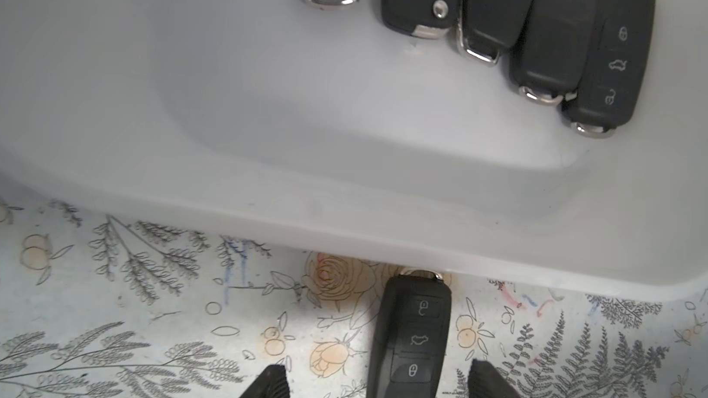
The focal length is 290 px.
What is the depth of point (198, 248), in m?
0.129
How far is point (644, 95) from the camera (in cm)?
14.3
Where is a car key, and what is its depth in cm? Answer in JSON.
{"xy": [416, 304], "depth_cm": 13.3}
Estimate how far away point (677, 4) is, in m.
0.133
